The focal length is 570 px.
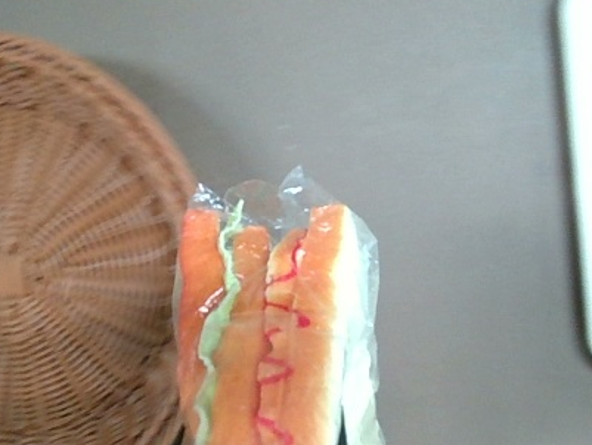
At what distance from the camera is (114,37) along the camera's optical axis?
1.241ft

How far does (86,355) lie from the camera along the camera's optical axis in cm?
37.5

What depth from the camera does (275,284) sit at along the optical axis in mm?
141

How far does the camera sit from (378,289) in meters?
0.375

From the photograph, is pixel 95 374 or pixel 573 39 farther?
pixel 95 374

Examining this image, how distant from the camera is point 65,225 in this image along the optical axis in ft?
1.208

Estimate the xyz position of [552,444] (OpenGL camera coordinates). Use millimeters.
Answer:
(173, -149, -372)

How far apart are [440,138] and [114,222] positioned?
215mm

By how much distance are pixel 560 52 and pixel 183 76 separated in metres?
0.238

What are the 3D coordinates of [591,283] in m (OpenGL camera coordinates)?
(0.189, -0.039, -0.359)

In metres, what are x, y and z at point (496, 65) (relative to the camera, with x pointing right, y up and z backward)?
(0.126, 0.098, -0.360)

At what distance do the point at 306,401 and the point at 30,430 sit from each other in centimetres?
34.4

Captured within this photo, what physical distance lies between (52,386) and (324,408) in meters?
0.324

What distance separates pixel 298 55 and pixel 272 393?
29.2 cm

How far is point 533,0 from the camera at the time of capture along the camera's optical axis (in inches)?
14.01

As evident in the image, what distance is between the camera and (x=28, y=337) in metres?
0.377

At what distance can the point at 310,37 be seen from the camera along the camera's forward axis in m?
0.369

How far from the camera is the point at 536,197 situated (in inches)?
14.28

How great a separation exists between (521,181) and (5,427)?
38.0 centimetres
